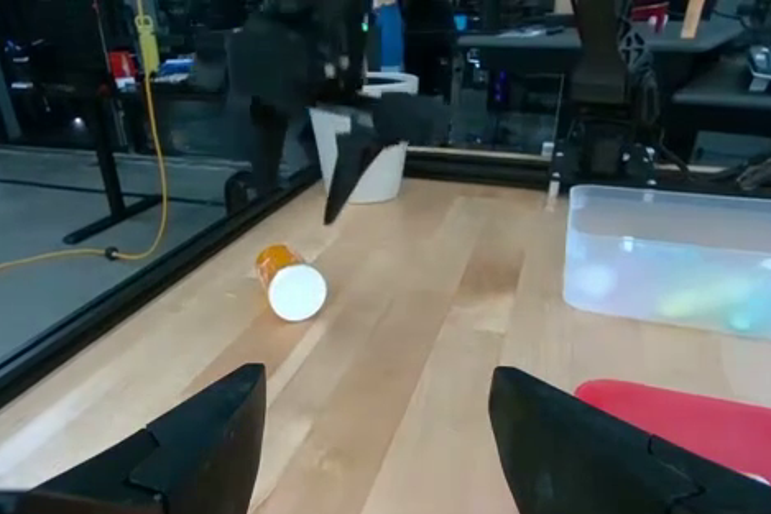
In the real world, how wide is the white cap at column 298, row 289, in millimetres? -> 44
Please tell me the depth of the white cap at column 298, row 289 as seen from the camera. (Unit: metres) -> 0.407
